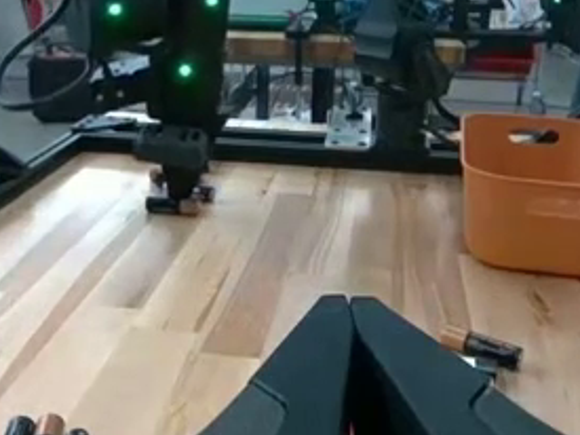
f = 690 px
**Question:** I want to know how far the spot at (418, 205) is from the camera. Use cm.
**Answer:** 66.1 centimetres

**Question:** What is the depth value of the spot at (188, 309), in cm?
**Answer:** 47.1 centimetres

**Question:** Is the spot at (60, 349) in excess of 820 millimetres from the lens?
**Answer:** nope

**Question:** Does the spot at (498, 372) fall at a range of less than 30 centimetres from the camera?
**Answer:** nope

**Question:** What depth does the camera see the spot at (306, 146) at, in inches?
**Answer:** 30.5 inches

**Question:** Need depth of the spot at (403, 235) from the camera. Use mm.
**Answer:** 595 millimetres

